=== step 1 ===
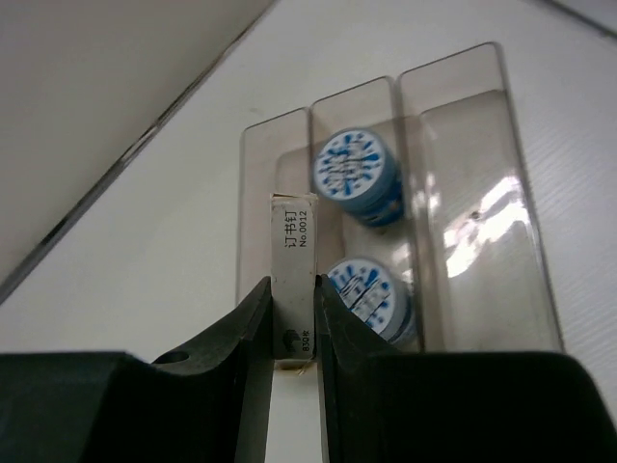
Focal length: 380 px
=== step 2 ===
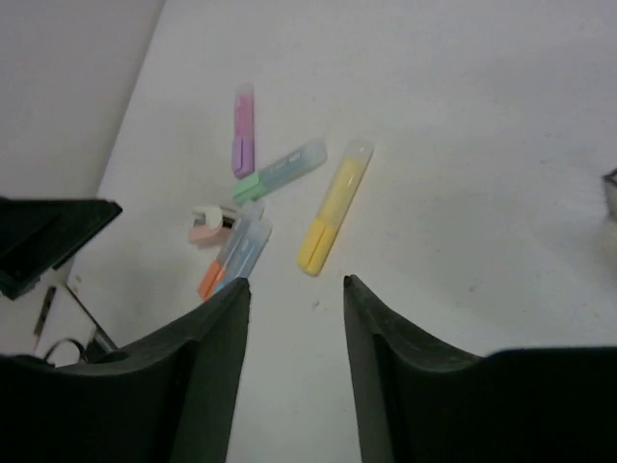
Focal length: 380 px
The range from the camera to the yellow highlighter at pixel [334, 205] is 316 mm.
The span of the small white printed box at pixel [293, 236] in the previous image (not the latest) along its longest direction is 52 mm.
